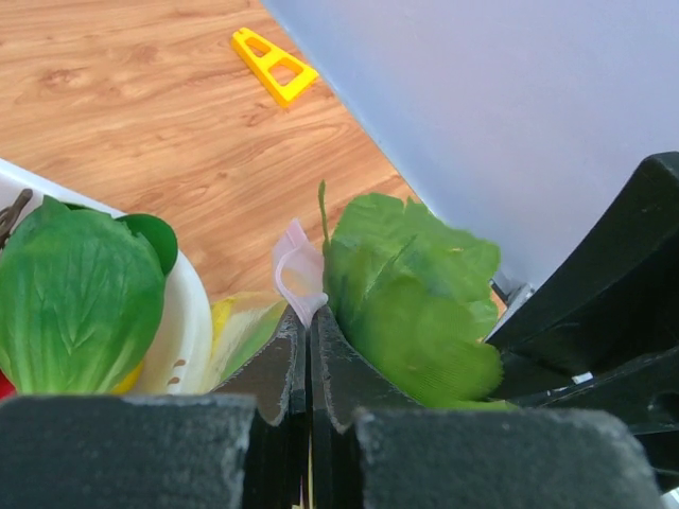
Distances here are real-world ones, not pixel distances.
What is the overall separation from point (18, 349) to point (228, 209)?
0.294 meters

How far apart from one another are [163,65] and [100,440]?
0.637 metres

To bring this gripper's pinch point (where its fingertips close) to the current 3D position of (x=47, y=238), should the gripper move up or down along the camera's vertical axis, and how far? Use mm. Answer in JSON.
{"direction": "up", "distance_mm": 28}

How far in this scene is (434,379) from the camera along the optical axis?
13.1 centimetres

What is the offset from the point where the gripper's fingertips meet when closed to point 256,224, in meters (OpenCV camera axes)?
(-0.089, -0.054, 0.390)

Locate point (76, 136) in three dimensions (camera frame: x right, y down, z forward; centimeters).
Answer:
(-28.1, -12.7, 47.4)

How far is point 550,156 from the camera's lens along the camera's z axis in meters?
0.643

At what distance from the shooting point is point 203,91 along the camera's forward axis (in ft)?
1.932

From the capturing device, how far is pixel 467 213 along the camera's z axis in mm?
758

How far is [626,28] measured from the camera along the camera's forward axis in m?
0.530

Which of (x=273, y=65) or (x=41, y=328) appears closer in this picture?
(x=41, y=328)

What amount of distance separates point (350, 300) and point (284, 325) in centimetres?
3.1

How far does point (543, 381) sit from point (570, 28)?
53.6 cm

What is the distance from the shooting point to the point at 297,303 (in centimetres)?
13.3

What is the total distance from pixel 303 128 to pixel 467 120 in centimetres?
24.3

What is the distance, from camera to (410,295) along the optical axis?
136 mm

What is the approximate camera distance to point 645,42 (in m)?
0.527

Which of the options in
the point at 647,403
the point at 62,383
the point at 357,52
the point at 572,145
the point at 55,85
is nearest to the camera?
the point at 647,403

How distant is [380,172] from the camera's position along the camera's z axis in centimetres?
69.1

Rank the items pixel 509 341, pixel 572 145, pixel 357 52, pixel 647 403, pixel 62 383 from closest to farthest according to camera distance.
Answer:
pixel 647 403 → pixel 509 341 → pixel 62 383 → pixel 572 145 → pixel 357 52

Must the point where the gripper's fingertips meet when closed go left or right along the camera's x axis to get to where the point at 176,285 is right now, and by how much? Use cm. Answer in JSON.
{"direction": "left", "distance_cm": 10.1}

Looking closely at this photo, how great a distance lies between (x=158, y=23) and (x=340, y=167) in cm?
31.1

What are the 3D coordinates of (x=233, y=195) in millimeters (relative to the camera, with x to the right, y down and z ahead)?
(-126, -70, 540)

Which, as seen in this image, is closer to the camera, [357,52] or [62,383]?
[62,383]

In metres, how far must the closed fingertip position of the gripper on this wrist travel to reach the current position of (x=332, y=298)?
0.009

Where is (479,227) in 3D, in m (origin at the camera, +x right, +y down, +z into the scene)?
(0.225, -0.044, 0.758)

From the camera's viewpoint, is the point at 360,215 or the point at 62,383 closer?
the point at 360,215
